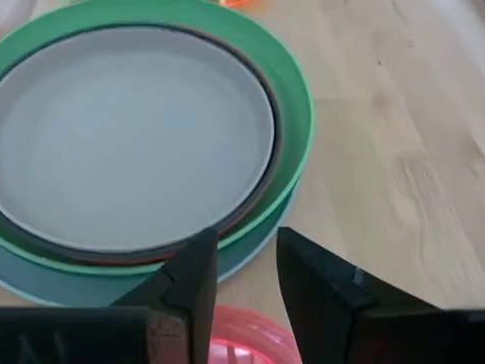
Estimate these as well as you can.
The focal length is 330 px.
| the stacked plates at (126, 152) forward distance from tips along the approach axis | 118 millimetres |
